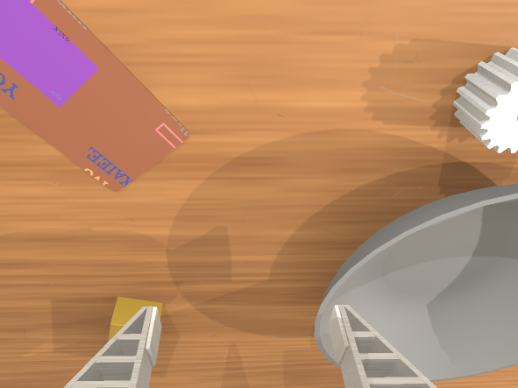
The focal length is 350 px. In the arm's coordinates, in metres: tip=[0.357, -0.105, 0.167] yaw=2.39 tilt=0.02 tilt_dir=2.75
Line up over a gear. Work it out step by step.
Gear: at (492, 102)
Where the gripper would land: (238, 187)
Gap right in the image ≈ 0.097 m
Gap up in the image ≈ 0.055 m
Image right, in the arm's axes = (cos(yaw), sin(yaw)) = (cos(2.39), sin(2.39)) = (-0.731, 0.683)
Image up, in the arm's axes = (-sin(yaw), cos(yaw)) = (-0.683, -0.731)
Move = gap right × image right + gap up × image up = 0.097 × (-0.731, 0.683) + 0.055 × (-0.683, -0.731) = (-0.108, 0.026) m
Goal = tip + move = (0.357, -0.105) + (-0.108, 0.026) = (0.249, -0.079) m
Distance to move = √((-0.108)² + 0.026²) = 0.111 m
Already lined up (within 0.02 m)? 0.111 ≥ 0.02, so no
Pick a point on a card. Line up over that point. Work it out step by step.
Card: at (67, 88)
Where the gripper would land: (238, 187)
Gap right in the image ≈ -0.072 m
Gap up in the image ≈ 0.053 m
Image right, in the arm's axes = (cos(yaw), sin(yaw)) = (cos(2.39), sin(2.39)) = (-0.731, 0.683)
Image up, in the arm's axes = (-sin(yaw), cos(yaw)) = (-0.683, -0.731)
Move = gap right × image right + gap up × image up = -0.072 × (-0.731, 0.683) + 0.053 × (-0.683, -0.731) = (0.016, -0.088) m
Goal = tip + move = (0.357, -0.105) + (0.016, -0.088) = (0.373, -0.193) m
Distance to move = √(0.016² + (-0.088)²) = 0.089 m
Already lined up (within 0.02 m)? 0.089 ≥ 0.02, so no
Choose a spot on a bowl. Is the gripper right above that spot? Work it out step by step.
Bowl: at (438, 285)
Where the gripper would land: (238, 187)
Gap right in the image ≈ 0.137 m
Gap up in the image ≈ -0.082 m
Image right, in the arm's axes = (cos(yaw), sin(yaw)) = (cos(2.39), sin(2.39)) = (-0.731, 0.683)
Image up, in the arm's axes = (-sin(yaw), cos(yaw)) = (-0.683, -0.731)
Move = gap right × image right + gap up × image up = 0.137 × (-0.731, 0.683) + (-0.082) × (-0.683, -0.731) = (-0.044, 0.154) m
Goal = tip + move = (0.357, -0.105) + (-0.044, 0.154) = (0.313, 0.049) m
Distance to move = √((-0.044)² + 0.154²) = 0.160 m
Lined up (within 0.02 m)? 0.160 ≥ 0.02, so no
